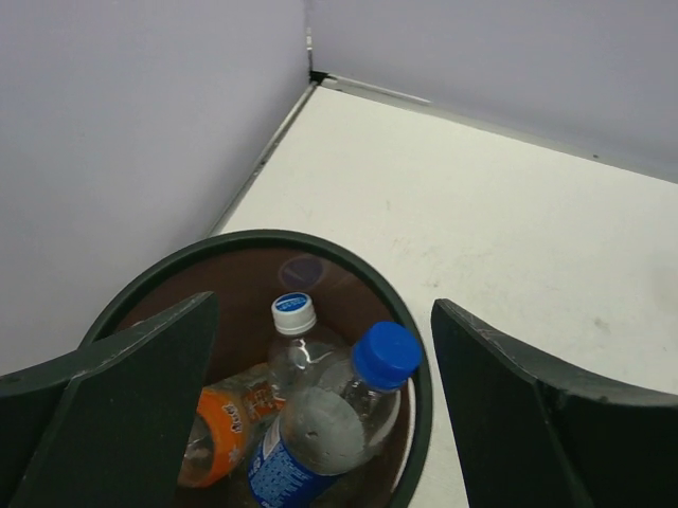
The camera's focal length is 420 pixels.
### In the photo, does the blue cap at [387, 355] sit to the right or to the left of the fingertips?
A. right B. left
A.

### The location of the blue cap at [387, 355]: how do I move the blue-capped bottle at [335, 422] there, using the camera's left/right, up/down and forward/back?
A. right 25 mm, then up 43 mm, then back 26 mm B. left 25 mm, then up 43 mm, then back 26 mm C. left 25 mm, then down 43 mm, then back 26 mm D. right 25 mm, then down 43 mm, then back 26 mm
A.

